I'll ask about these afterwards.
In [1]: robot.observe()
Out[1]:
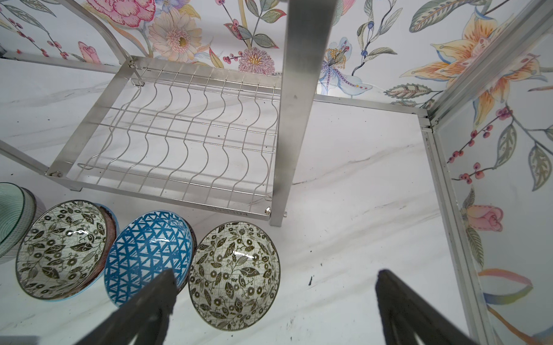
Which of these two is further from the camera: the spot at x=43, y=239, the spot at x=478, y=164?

The spot at x=478, y=164

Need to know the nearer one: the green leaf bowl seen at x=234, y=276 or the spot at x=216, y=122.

The green leaf bowl seen at x=234, y=276

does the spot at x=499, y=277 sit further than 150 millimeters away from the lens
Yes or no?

Yes

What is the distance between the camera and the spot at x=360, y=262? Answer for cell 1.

351 millimeters

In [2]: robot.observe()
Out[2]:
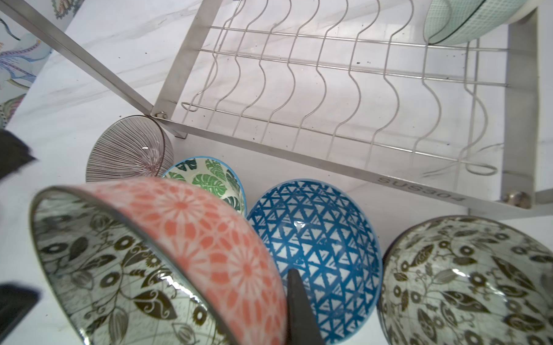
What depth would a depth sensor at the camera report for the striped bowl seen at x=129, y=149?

291 millimeters

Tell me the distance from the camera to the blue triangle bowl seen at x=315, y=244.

214 millimeters

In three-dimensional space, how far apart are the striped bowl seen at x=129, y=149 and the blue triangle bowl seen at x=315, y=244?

283 millimeters

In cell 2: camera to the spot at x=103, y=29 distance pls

429 millimeters

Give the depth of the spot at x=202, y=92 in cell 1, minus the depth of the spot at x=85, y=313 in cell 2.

383 millimeters

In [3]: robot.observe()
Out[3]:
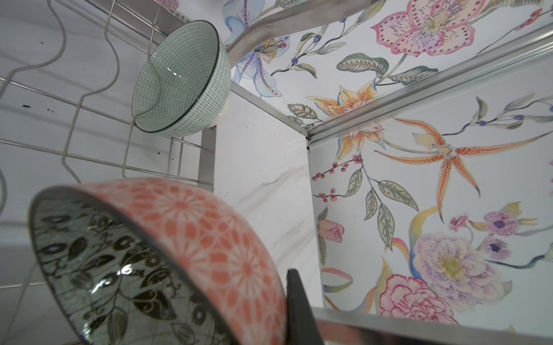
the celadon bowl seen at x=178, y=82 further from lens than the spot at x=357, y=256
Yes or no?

No

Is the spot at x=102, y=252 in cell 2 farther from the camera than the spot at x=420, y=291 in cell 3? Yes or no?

No

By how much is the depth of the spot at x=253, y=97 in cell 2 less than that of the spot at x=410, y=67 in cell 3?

112 millimeters

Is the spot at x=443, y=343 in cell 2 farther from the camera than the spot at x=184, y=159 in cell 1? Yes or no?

No

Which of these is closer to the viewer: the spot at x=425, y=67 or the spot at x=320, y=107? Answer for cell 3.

The spot at x=425, y=67

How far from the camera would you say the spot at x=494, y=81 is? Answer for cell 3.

379 millimeters

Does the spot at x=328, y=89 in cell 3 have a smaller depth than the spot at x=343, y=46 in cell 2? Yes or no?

No

